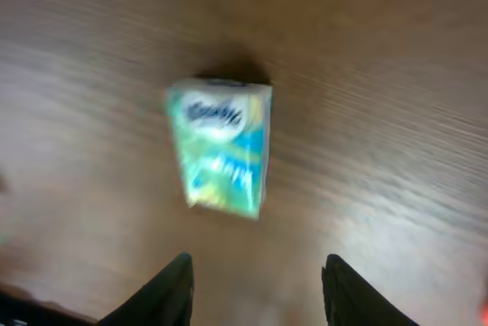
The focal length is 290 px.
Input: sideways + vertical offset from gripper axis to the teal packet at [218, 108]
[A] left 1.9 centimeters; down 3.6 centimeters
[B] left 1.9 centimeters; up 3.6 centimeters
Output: B
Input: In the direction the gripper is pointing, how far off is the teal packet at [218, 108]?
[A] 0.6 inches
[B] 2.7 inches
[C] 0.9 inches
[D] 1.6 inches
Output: B
